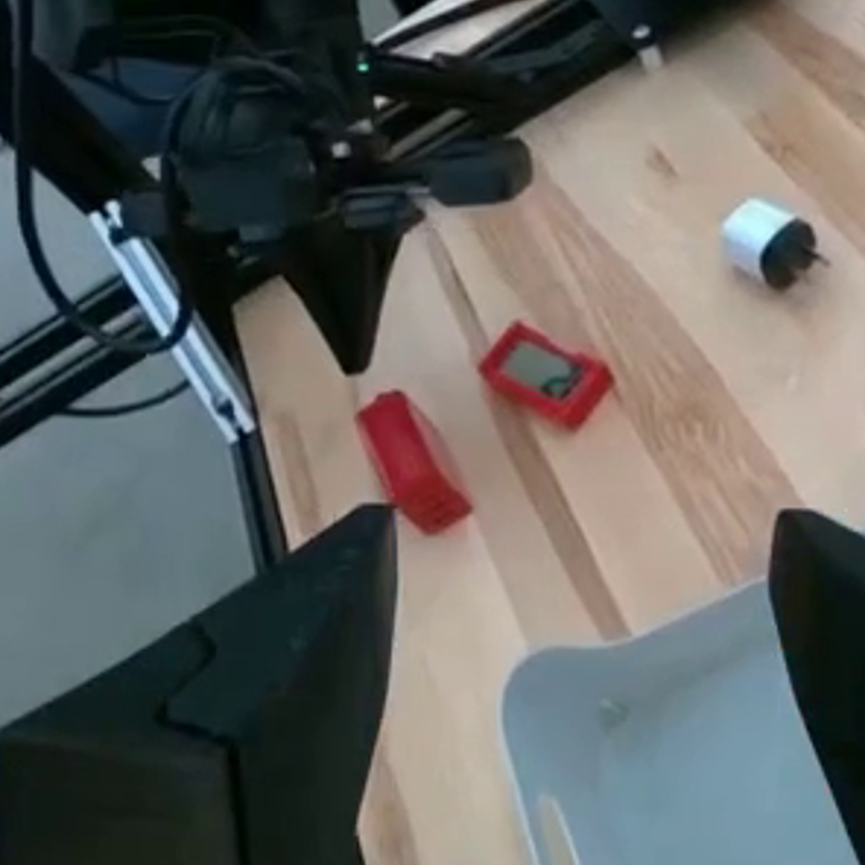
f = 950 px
If the red block located at (410, 454) shifted slightly left in the frame, would the horizontal distance between the red block located at (410, 454) and the small red-framed digital clock located at (559, 381) shrink? no
Tap the small red-framed digital clock located at (559, 381) on its side nearest the red block located at (410, 454). Does it scoot right or left as the camera sees it? right
